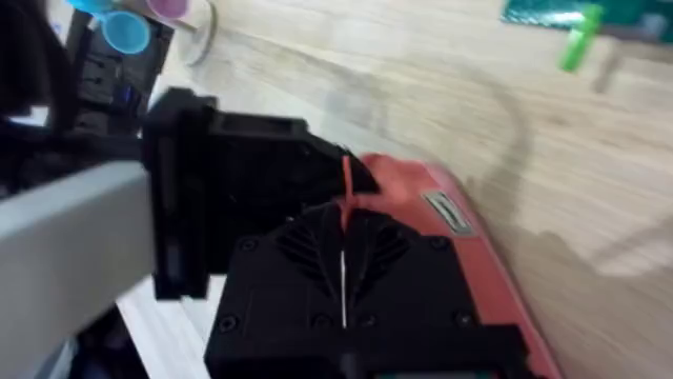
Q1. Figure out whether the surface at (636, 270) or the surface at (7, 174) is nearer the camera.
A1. surface at (7, 174)

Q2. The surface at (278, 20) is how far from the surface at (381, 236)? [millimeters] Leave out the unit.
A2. 387

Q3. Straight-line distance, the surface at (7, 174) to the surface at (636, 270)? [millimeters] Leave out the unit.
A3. 316

